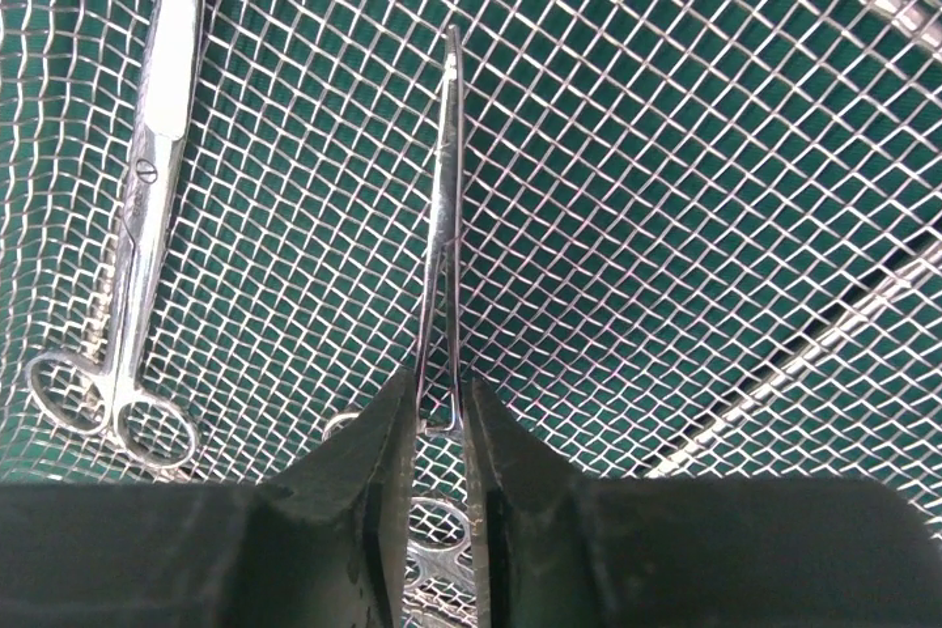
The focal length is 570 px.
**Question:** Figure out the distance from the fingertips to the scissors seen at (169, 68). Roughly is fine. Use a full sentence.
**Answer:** The distance separating the scissors seen at (169, 68) from the fingertips is 9 cm.

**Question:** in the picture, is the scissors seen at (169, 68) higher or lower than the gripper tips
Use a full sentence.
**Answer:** The scissors seen at (169, 68) is higher in the picture.

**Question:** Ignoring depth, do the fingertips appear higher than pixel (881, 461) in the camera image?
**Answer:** Yes.

